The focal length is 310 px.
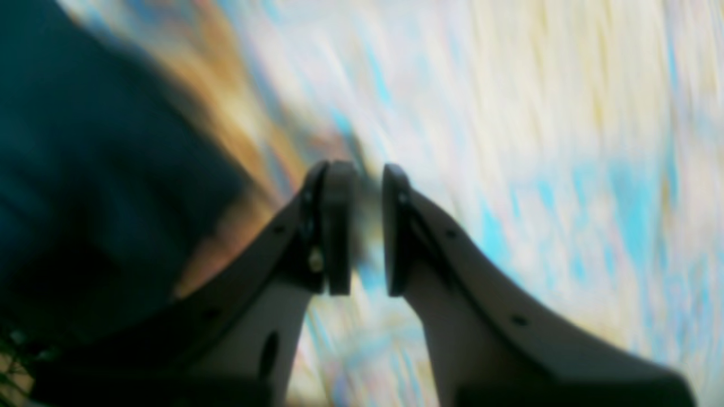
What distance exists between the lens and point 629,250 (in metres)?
0.170

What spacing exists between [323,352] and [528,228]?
0.416 feet

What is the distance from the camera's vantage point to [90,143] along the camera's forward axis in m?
0.128

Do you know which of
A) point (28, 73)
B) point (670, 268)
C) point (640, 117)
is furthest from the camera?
point (670, 268)

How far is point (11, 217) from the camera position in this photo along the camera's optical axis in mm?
133

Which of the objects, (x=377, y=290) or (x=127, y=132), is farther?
(x=377, y=290)

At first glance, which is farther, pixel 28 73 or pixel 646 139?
pixel 646 139

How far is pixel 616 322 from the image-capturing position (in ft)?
0.609

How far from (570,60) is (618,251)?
108 millimetres

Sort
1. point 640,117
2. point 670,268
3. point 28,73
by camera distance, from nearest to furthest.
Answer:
point 28,73 → point 640,117 → point 670,268

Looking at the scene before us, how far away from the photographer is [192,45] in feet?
0.401

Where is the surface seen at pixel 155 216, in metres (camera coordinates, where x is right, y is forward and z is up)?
(-0.093, 0.139, -0.006)

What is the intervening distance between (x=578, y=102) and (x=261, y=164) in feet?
0.484

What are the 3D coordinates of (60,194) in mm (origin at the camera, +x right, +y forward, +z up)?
(-131, 133, 4)

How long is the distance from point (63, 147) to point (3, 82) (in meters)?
0.031

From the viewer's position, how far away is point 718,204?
16.7 centimetres

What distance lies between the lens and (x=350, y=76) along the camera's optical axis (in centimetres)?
13.0

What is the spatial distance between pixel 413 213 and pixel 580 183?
4.44 inches

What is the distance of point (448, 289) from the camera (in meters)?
0.072

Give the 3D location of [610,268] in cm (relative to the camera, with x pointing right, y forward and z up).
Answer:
(13.9, 17.2, -3.6)

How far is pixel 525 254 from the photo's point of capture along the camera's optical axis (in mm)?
163

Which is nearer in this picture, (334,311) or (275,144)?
(275,144)

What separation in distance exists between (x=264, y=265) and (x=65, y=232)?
5.06 inches
